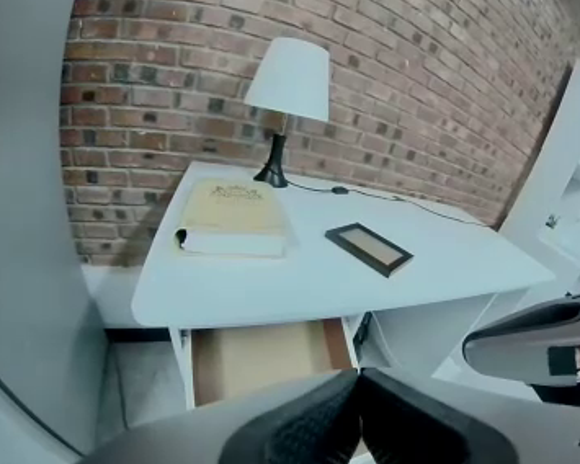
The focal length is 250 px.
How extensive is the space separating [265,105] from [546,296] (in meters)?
1.693

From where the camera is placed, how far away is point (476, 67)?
0.763 m

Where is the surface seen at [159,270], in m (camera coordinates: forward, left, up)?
(0.317, 0.172, -0.047)

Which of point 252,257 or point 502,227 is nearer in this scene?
point 252,257

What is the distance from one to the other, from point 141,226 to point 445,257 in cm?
92.2

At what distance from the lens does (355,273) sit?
0.392 meters

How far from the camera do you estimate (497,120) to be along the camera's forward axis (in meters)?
0.918

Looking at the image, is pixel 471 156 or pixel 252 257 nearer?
pixel 252 257

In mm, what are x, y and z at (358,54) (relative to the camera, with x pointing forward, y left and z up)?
(691, -190, 577)

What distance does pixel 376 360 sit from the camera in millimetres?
1042

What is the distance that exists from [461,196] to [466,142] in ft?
1.014

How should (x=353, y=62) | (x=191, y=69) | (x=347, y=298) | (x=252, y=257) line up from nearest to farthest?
1. (x=347, y=298)
2. (x=252, y=257)
3. (x=191, y=69)
4. (x=353, y=62)

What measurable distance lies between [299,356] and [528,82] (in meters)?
1.669

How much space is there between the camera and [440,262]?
1.606ft

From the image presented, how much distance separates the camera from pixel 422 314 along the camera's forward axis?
0.871 meters

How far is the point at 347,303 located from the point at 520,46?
1480 mm

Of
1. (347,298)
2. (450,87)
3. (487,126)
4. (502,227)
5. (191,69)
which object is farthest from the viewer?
(502,227)

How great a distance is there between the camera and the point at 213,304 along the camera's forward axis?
0.937ft

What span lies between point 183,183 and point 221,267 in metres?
0.327

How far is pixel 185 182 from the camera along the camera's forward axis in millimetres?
594

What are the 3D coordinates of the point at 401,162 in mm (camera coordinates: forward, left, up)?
(929, -442, 296)

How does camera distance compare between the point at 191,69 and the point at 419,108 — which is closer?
the point at 191,69

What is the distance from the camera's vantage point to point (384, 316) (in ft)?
3.598
